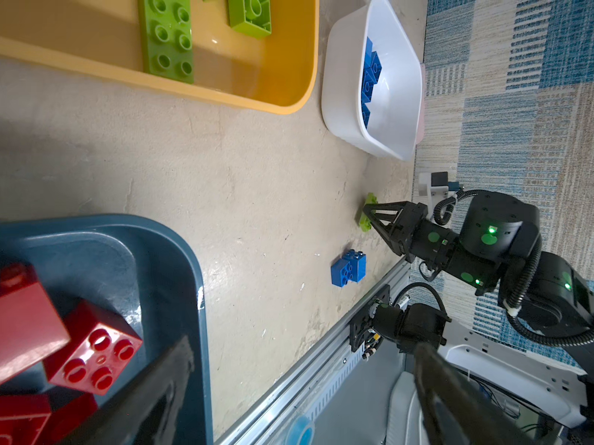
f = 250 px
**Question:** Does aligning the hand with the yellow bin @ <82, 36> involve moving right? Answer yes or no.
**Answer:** No

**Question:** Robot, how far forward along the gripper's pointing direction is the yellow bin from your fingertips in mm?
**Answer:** 111 mm

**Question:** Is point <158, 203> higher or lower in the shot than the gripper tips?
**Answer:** Higher

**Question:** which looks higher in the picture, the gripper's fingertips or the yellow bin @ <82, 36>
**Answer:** The yellow bin @ <82, 36>

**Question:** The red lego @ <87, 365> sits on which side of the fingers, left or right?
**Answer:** Left

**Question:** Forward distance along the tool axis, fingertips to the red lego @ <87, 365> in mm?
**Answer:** 26 mm

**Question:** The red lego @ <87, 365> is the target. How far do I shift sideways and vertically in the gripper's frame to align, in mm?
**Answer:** Left: 121 mm / down: 43 mm

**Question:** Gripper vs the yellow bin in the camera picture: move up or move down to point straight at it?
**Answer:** Up

